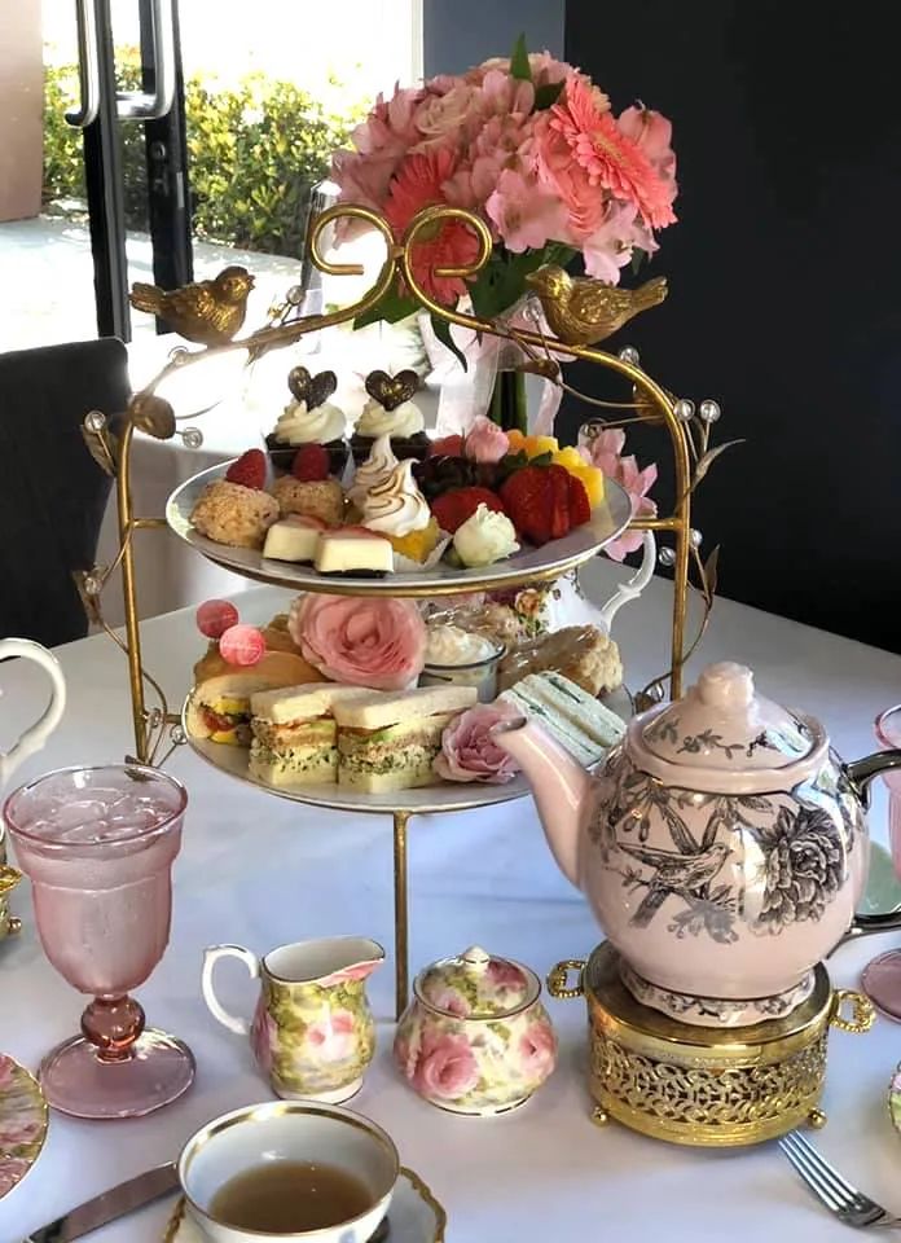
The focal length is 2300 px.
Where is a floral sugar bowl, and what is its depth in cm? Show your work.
Position in the image: (475, 1035)
Endpoints: (471, 1112), (479, 948)
Apparent size = √((479 − 471)² + (1112 − 948)²) = 164 px
Physical size ≈ 8.5 cm
Depth = focal length × physical size / apparent size = 2300 × 8.5 / 164 = 119.2 cm
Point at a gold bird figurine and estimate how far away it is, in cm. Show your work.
Position in the image: (589, 303)
Endpoints: (540, 302), (658, 304)
Apparent size = √((658 − 540)² + (304 − 302)²) = 118 px
Physical size ≈ 6.3 cm
Depth = focal length × physical size / apparent size = 2300 × 6.3 / 118 = 122.8 cm
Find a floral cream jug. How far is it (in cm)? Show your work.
Position in the image: (307, 1014)
Endpoints: (276, 949), (346, 1099)
Apparent size = √((346 − 276)² + (1099 − 949)²) = 166 px
Physical size ≈ 8.6 cm
Depth = focal length × physical size / apparent size = 2300 × 8.6 / 166 = 119.2 cm
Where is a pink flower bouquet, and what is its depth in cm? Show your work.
Position in the image: (511, 176)
Endpoints: (333, 176), (675, 176)
Apparent size = 675 − 333 = 342 px
Physical size ≈ 20.5 cm
Depth = focal length × physical size / apparent size = 2300 × 20.5 / 342 = 137.9 cm
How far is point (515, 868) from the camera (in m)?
1.447
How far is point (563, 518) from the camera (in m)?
1.282
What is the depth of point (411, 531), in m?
1.262
